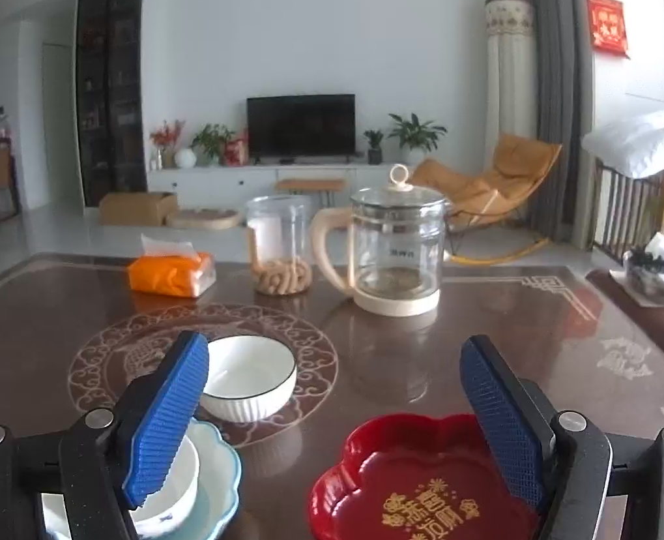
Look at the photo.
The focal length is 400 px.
[INFO] estimated depth of the spot at pixel <232, 120> (centimeters): 305
[INFO] direct distance the spot at pixel <66, 124>–the spot at pixel <642, 22> (centimeters): 578
[INFO] the spot at pixel <642, 22> distance to camera (centimeters): 166
[INFO] lens-to-spot at pixel <352, 151> distance (centimeters): 303
[INFO] estimated depth of the spot at pixel <159, 469> (centimeters): 8
[INFO] the spot at pixel <159, 469> to the spot at pixel <232, 120> dist (centimeters): 332
[INFO] camera depth of the spot at pixel <544, 128> (centimeters): 239
